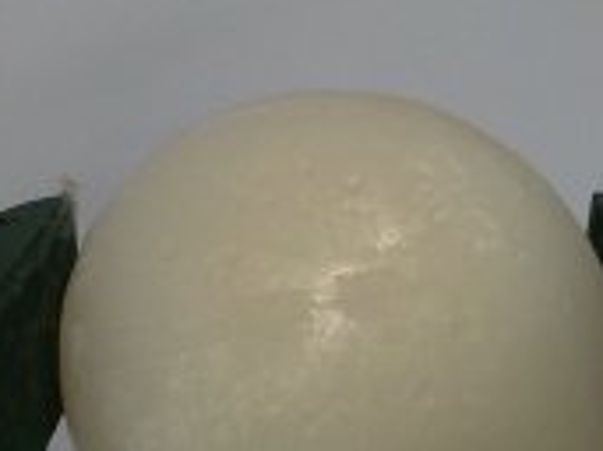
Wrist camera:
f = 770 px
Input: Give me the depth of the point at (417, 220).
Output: About 0.08 m.
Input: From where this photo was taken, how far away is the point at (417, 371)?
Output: About 0.07 m.
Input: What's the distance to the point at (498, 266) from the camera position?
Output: About 0.08 m.
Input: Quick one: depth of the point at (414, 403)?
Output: About 0.07 m.
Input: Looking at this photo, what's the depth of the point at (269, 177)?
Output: About 0.08 m.
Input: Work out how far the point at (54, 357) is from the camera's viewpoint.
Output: About 0.09 m.
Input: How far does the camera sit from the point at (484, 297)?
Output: About 0.08 m.
